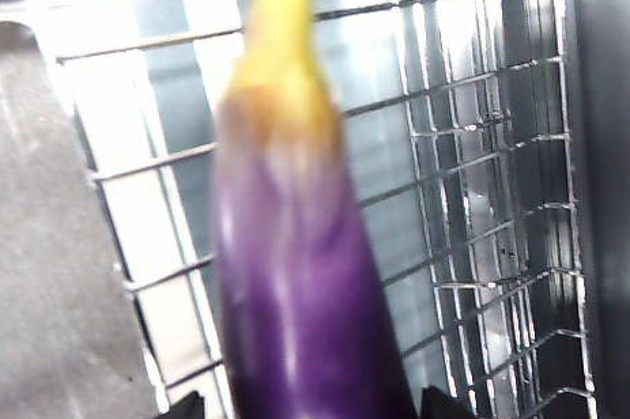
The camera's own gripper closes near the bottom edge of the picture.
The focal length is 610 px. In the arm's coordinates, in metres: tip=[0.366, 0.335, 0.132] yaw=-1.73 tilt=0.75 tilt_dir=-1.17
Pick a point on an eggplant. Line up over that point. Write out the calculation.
Eggplant: at (315, 346)
Spot straight below the gripper: (316, 409)
Gap right in the image ~ -0.006 m
Gap up in the image ~ 0.014 m
Image right, in the arm's axes = (cos(yaw), sin(yaw)) = (cos(-1.73), sin(-1.73)) = (-0.159, -0.987)
Image up, in the arm's axes = (-sin(yaw), cos(yaw)) = (0.987, -0.159)
Move = gap right * image right + gap up * image up = -0.006 * (-0.159, -0.987) + 0.014 * (0.987, -0.159) = (0.015, 0.004) m
New position = tip + move = (0.366, 0.335) + (0.015, 0.004) = (0.381, 0.339) m
Distance to move = sqrt(0.015**2 + 0.004**2) = 0.016 m
Lined up to begin with (within 0.02 m)? 0.016 < 0.02, so yes
